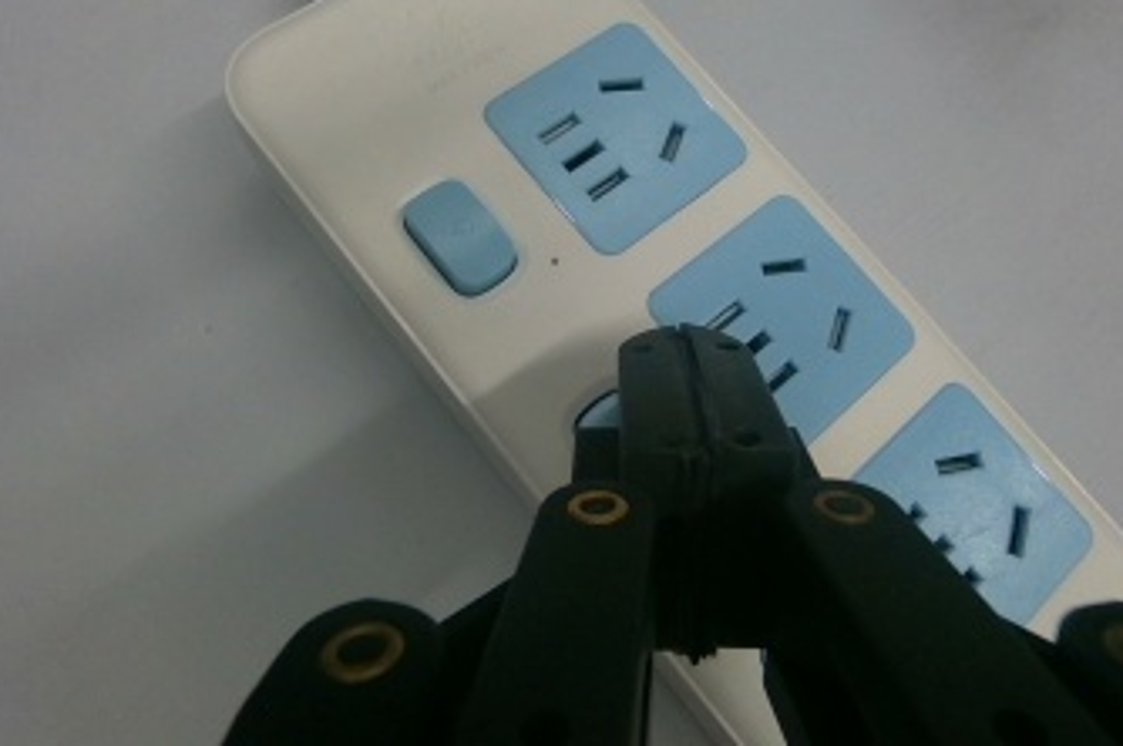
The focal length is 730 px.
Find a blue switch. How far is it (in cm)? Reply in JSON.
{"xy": [455, 240], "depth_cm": 11.2}
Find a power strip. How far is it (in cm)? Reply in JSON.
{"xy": [384, 126], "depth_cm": 11.7}
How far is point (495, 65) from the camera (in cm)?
12.3
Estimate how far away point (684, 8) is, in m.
0.17
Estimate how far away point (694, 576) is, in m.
0.08
